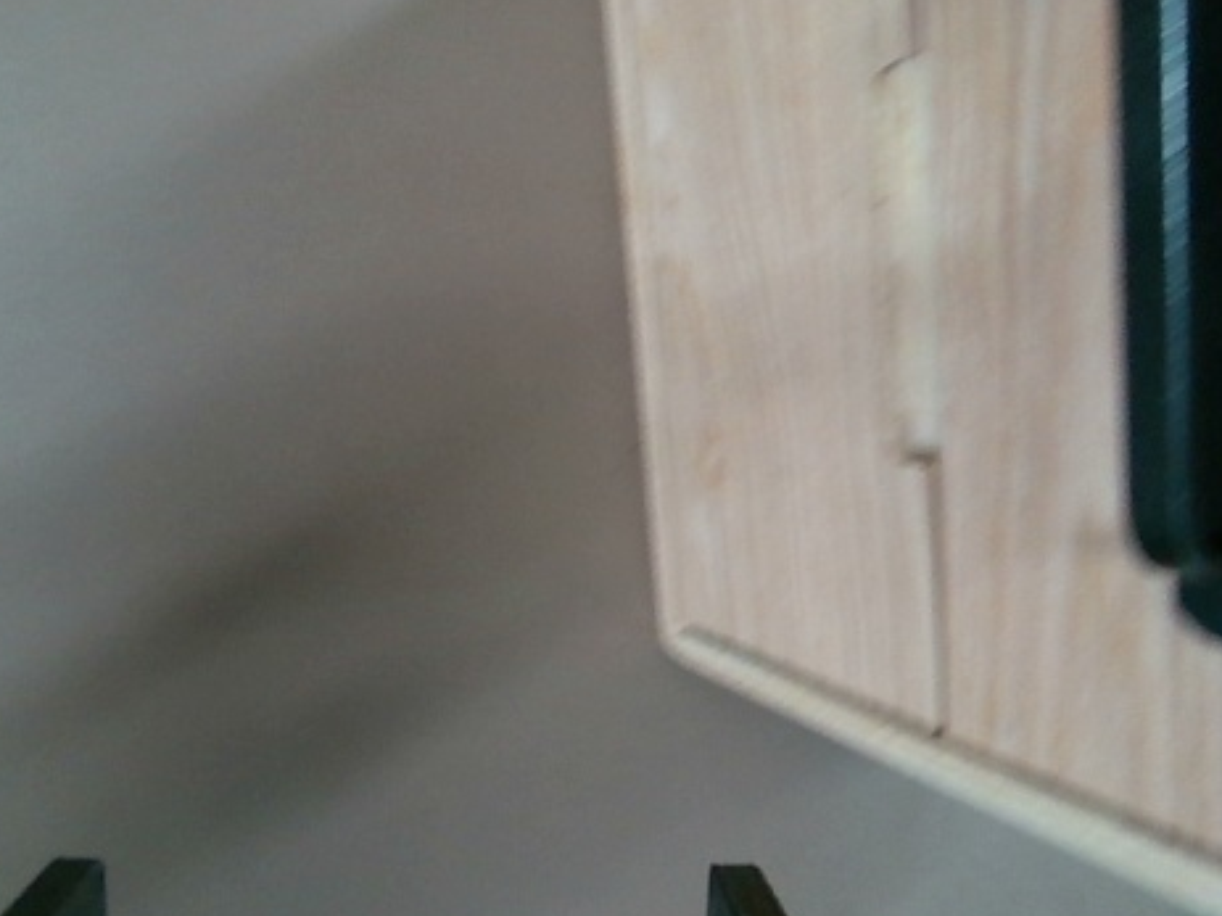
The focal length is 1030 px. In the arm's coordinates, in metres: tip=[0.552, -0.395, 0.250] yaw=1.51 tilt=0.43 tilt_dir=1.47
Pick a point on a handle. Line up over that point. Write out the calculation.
Handle: pixel (1210, 249)
Going straight down, the gripper lands at: (159, 528)
Gap right in the picture ≈ 0.189 m
Gap up in the picture ≈ 0.093 m
Picture right, in the arm's axes = (cos(yaw), sin(yaw)) = (cos(1.51), sin(1.51)) = (0.061, 0.998)
Picture up, in the arm's axes = (-sin(yaw), cos(yaw)) = (-0.998, 0.061)
Move = gap right × picture right + gap up × picture up = 0.189 × (0.061, 0.998) + 0.093 × (-0.998, 0.061) = (-0.081, 0.194) m
Goal = tip + move = (0.552, -0.395) + (-0.081, 0.194) = (0.471, -0.201) m
Distance to move = √((-0.081)² + 0.194²) = 0.210 m
Lined up before the move (within 0.02 m)? 0.210 ≥ 0.02, so no
